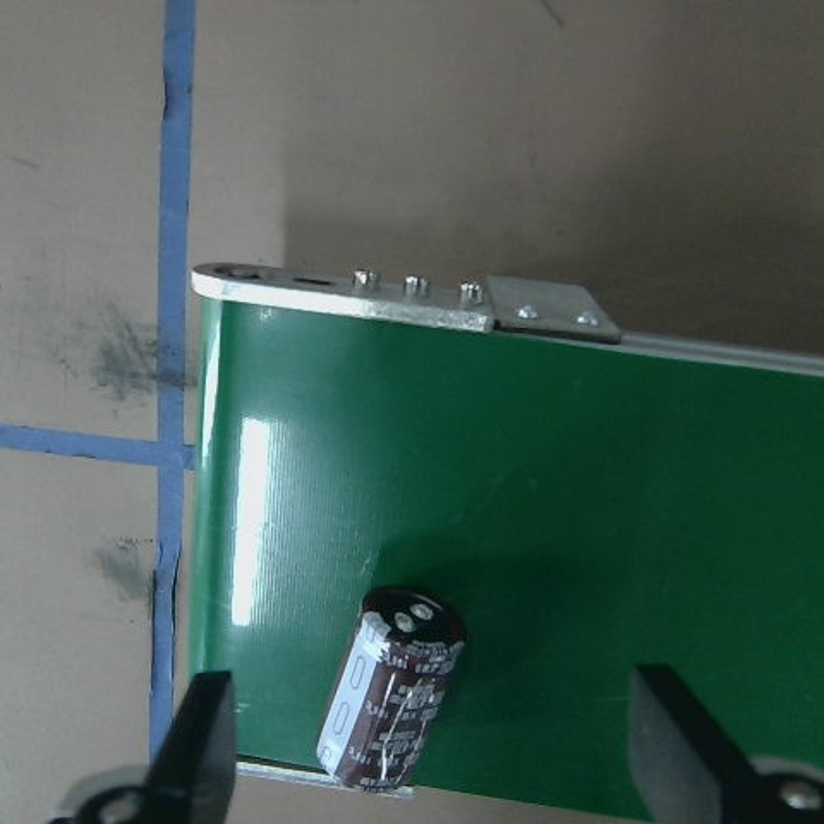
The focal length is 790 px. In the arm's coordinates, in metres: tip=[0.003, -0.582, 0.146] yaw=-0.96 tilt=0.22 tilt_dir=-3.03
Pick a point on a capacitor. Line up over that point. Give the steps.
Capacitor: pixel (407, 636)
Spot straight below the gripper: (434, 543)
Gap right in the picture ≈ -0.006 m
Gap up in the picture ≈ -0.019 m
Picture right, in the arm's axes = (cos(yaw), sin(yaw)) = (cos(-0.96), sin(-0.96)) = (0.574, -0.819)
Picture up, in the arm's axes = (-sin(yaw), cos(yaw)) = (0.819, 0.574)
Move = gap right * picture right + gap up * picture up = -0.006 * (0.574, -0.819) + (-0.019) * (0.819, 0.574) = (-0.019, -0.006) m
Goal = tip + move = (0.003, -0.582) + (-0.019, -0.006) = (-0.016, -0.588) m
Length of the move = sqrt((-0.019)^2 + (-0.006)^2) = 0.01992 m
Lined up to begin with (within 0.02 m)? 0.01992 < 0.02, so yes
